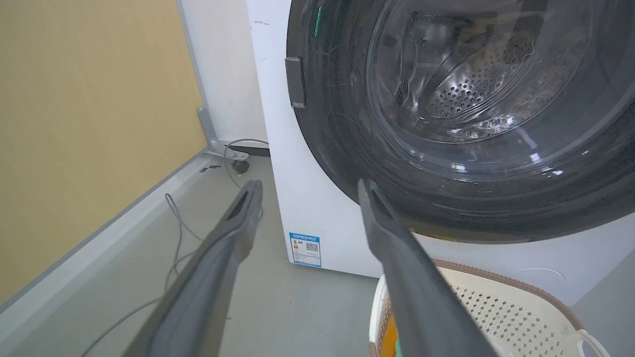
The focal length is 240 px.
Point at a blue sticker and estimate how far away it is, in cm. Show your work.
Position in the image: (305, 243)
Edge pixels: (291, 250), (320, 249)
Size in the image = sqrt((320 - 291)^2 + (250 - 249)^2) = 29 px
Actual size: about 7.0 cm
Depth = focal length * actual size / size in the image = 240 * 7.0 / 29 = 57.9 cm
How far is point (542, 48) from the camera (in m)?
0.288
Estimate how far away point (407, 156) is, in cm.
37.4
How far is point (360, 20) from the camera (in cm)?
27.9
